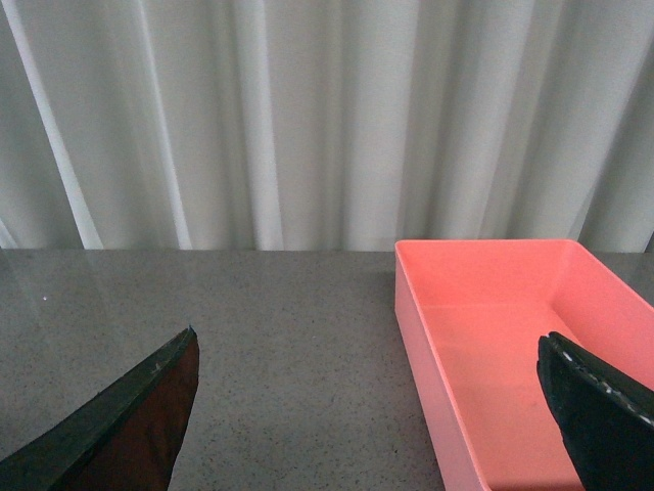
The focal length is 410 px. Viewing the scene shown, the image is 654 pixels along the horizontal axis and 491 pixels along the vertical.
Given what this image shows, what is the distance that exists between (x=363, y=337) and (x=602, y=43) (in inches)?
19.78

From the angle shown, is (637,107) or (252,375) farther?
(637,107)

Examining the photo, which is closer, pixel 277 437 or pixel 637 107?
pixel 277 437

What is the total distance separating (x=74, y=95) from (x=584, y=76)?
2.359 feet

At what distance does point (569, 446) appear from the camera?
88 mm

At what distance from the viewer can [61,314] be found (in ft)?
1.807

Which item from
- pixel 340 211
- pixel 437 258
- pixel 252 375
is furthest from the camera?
pixel 340 211

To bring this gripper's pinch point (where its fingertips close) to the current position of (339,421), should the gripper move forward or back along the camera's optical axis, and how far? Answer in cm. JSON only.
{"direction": "forward", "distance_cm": 30.7}

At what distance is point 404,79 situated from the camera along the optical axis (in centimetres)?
54.9

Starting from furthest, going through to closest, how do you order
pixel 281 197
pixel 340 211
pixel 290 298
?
pixel 340 211, pixel 281 197, pixel 290 298

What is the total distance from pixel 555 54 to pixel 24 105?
779mm

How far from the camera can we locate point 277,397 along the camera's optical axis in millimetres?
434

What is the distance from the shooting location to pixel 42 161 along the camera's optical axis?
0.657m

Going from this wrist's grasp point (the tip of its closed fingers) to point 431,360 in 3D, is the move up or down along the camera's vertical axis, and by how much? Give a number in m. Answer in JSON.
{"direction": "down", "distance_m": 0.073}

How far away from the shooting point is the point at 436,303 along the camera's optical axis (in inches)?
22.25

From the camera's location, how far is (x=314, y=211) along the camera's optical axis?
0.691 metres

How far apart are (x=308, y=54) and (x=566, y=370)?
0.559 m

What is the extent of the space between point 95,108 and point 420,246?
1.668 ft

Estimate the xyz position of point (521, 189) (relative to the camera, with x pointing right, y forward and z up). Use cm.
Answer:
(33.0, 68.6, 10.3)

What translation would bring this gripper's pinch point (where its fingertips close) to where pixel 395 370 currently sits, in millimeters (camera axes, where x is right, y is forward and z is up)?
(70, 363, -115)

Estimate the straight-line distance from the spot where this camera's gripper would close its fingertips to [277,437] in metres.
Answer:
0.337

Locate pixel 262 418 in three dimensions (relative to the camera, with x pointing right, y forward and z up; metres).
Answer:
(-0.066, 0.410, -0.170)

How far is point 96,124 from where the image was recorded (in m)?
0.605

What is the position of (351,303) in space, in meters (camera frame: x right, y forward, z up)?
(0.033, 0.571, -0.074)

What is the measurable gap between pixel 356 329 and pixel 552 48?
0.475m

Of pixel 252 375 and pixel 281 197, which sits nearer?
pixel 252 375

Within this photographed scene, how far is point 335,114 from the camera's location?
61.9 centimetres
